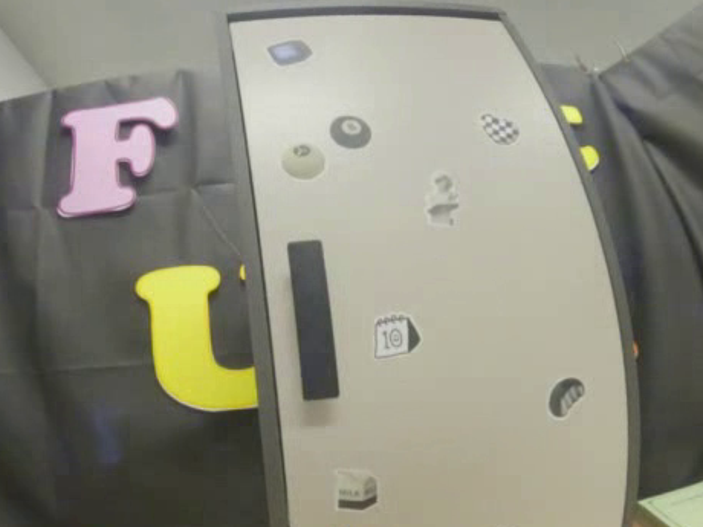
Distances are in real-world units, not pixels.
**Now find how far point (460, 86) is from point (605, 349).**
Point (605, 349) and point (460, 86) sit about 36.2 cm from each other.

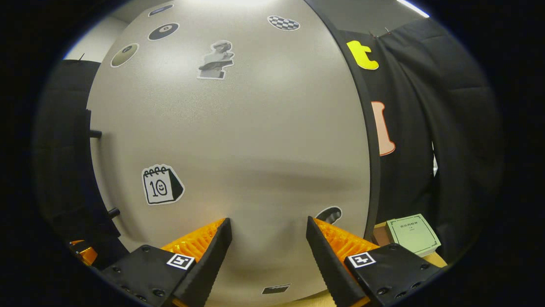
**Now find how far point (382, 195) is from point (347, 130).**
Point (347, 130) and point (382, 195) sit about 72.0 cm from each other.

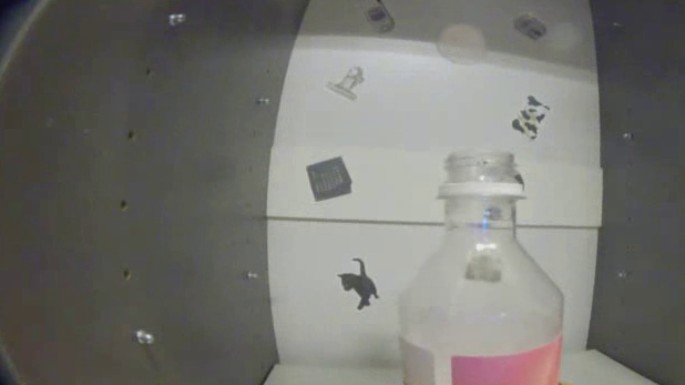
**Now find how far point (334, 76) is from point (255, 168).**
Point (255, 168) and point (334, 76) sit about 14.4 cm from each other.

